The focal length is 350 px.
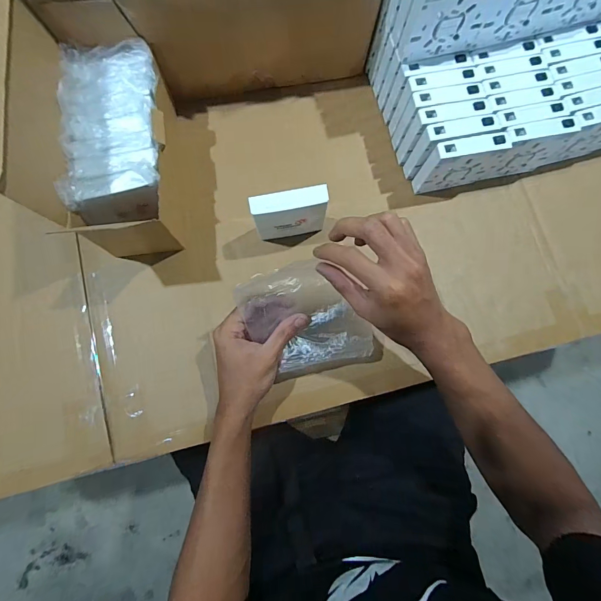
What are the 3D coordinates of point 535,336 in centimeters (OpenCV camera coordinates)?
(29.0, 4.4, 43.8)

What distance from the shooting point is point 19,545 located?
3.314 ft

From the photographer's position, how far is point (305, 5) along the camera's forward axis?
15.37 inches

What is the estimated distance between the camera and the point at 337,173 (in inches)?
19.07

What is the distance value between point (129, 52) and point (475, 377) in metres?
0.49

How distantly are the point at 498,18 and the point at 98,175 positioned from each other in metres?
0.46

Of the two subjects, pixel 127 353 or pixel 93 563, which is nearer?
pixel 127 353

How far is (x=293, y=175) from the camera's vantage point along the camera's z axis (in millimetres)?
487

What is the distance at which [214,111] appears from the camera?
49.2 cm

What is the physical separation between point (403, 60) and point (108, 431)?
21.78 inches

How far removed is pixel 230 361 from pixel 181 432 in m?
0.15

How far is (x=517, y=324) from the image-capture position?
0.45 m

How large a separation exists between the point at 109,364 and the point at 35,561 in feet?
3.35

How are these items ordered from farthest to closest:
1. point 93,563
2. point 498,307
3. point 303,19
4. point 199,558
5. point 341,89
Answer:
point 93,563
point 341,89
point 498,307
point 303,19
point 199,558

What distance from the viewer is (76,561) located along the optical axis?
103.5 centimetres

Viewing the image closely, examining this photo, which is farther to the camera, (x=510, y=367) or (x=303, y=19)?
(x=510, y=367)

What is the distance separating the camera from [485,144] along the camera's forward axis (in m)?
0.40

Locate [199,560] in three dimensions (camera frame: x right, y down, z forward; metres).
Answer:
(-0.102, 0.263, 0.358)

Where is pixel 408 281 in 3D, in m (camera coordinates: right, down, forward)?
(0.089, -0.016, 0.293)

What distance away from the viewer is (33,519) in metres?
1.03

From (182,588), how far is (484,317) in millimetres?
459

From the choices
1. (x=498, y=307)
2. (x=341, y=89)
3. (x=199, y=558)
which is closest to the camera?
(x=199, y=558)

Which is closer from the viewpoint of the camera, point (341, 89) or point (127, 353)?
point (127, 353)
